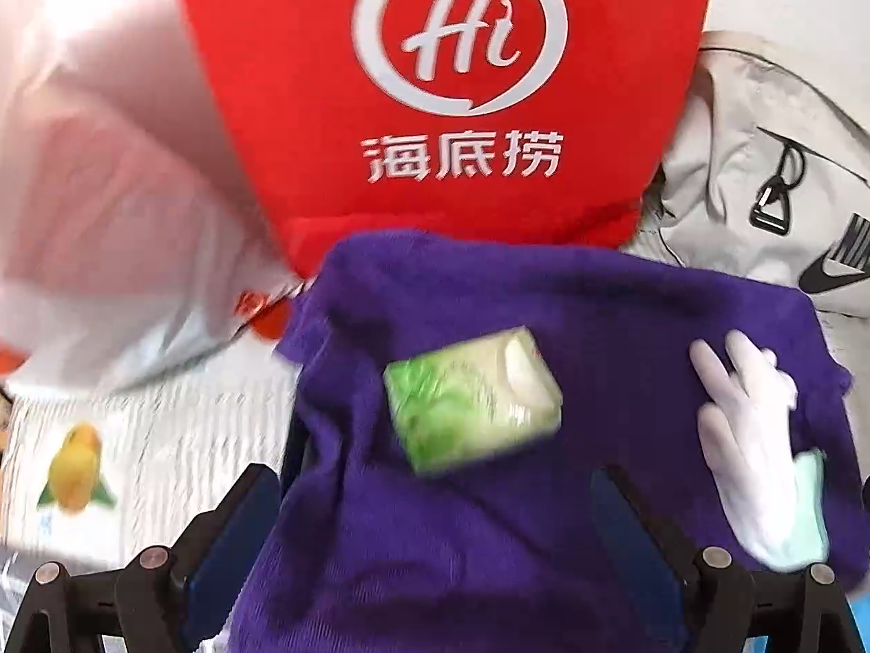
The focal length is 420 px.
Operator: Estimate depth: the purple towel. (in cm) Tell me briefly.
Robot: Maybe 17.4 centimeters.
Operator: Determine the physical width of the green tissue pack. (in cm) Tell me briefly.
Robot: That'd be about 7.7 centimeters.
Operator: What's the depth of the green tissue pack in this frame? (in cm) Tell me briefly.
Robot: Roughly 19.0 centimeters.
